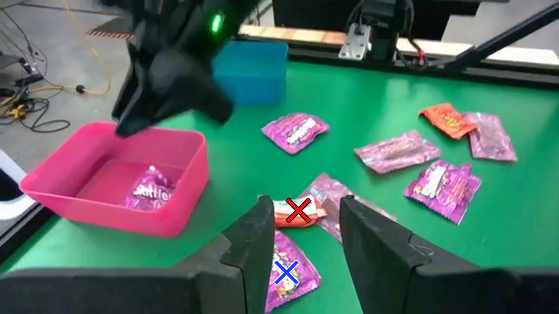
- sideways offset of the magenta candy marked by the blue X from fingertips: Left 0.2 inches
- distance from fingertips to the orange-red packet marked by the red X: 9.0 inches
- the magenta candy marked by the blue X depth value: 11.3 inches
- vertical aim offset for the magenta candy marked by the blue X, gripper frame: Down 5.9 inches
